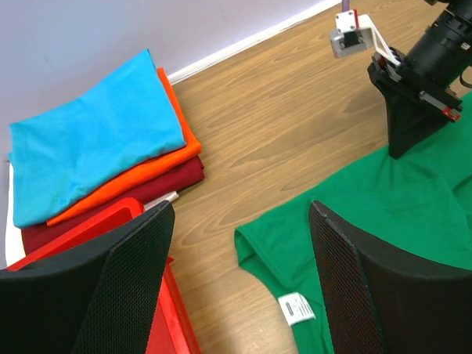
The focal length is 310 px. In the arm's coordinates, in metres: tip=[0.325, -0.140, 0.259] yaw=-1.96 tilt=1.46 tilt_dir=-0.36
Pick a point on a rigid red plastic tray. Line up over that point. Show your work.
Rigid red plastic tray: pixel (174, 316)
Where the gripper would land: (296, 299)
Gap right in the image: about -0.109 m
Gap up in the image: about -0.023 m
Image right, in the arm's axes = (cos(yaw), sin(yaw)) = (cos(-1.96), sin(-1.96)) = (-0.379, -0.925)
Image up, in the arm's axes = (-sin(yaw), cos(yaw)) = (0.925, -0.379)
Move = gap right * image right + gap up * image up = -0.109 * (-0.379, -0.925) + (-0.023) * (0.925, -0.379) = (0.020, 0.110) m
Goal = tip + move = (0.325, -0.140) + (0.020, 0.110) = (0.345, -0.030) m
Length of the move = sqrt(0.020^2 + 0.110^2) = 0.112 m
Lined up to begin with (within 0.02 m)? 0.112 >= 0.02, so no
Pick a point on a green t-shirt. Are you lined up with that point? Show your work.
Green t-shirt: pixel (430, 201)
Where the gripper would land: (296, 299)
Gap right in the image: about 0.168 m
Gap up in the image: about 0.099 m
Image right, in the arm's axes = (cos(yaw), sin(yaw)) = (cos(-1.96), sin(-1.96)) = (-0.379, -0.925)
Image up, in the arm's axes = (-sin(yaw), cos(yaw)) = (0.925, -0.379)
Move = gap right * image right + gap up * image up = 0.168 * (-0.379, -0.925) + 0.099 * (0.925, -0.379) = (0.028, -0.193) m
Goal = tip + move = (0.325, -0.140) + (0.028, -0.193) = (0.353, -0.333) m
Length of the move = sqrt(0.028^2 + (-0.193)^2) = 0.195 m
Lined up (within 0.02 m)? 0.195 >= 0.02, so no
